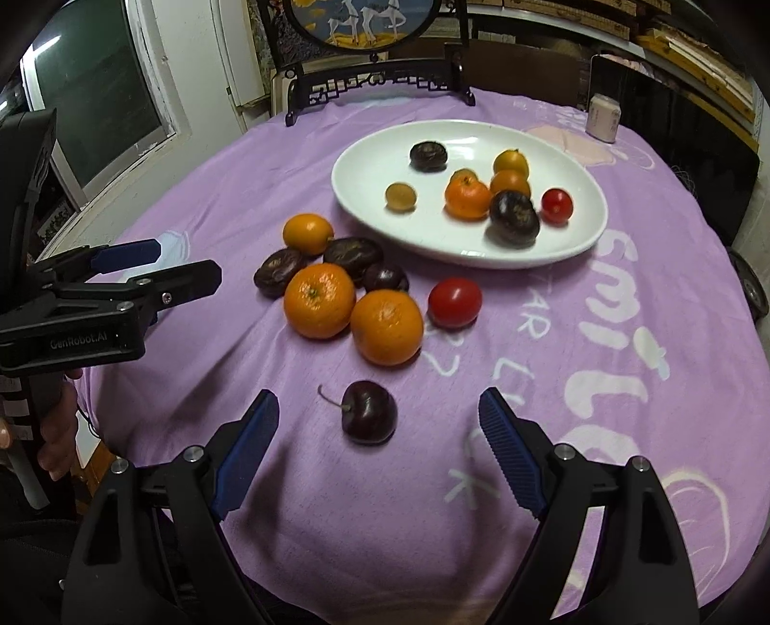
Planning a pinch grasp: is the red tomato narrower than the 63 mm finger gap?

Yes

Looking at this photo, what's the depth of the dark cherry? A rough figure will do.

Depth: 127 mm.

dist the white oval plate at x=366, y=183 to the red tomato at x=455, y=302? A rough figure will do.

Roughly 168 mm.

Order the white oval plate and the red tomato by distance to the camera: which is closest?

That would be the red tomato.

